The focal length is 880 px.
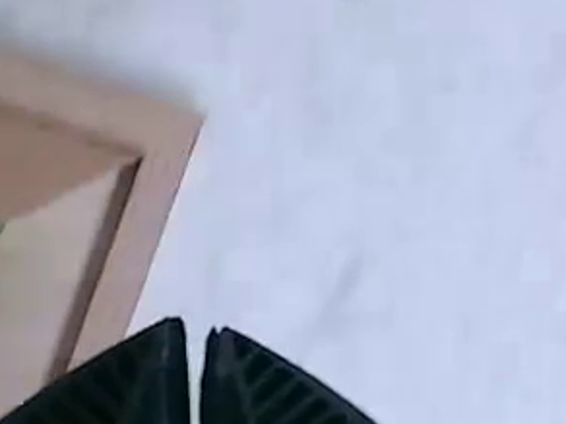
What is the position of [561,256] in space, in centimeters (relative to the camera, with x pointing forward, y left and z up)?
(21.2, -6.4, -1.0)

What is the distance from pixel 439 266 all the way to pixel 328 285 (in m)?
0.026

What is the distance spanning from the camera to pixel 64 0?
17.8 cm

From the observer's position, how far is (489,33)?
19.1 centimetres

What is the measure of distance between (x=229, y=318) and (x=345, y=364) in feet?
0.103

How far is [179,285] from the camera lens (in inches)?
7.95

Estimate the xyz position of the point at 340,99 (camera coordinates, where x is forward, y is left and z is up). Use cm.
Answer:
(19.2, -1.2, 2.4)

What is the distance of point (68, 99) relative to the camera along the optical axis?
182mm

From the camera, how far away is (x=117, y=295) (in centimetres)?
19.4

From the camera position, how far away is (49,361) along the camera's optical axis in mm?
204

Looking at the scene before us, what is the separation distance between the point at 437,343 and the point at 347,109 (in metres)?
0.063

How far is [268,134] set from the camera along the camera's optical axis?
193mm

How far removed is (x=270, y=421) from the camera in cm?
10.6

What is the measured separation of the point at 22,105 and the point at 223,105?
0.043 metres

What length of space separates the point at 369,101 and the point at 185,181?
4.4 cm

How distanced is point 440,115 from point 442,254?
33 millimetres

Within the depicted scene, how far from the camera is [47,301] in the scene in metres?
0.198

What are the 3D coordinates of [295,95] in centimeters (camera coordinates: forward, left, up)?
(19.1, -0.3, 2.5)
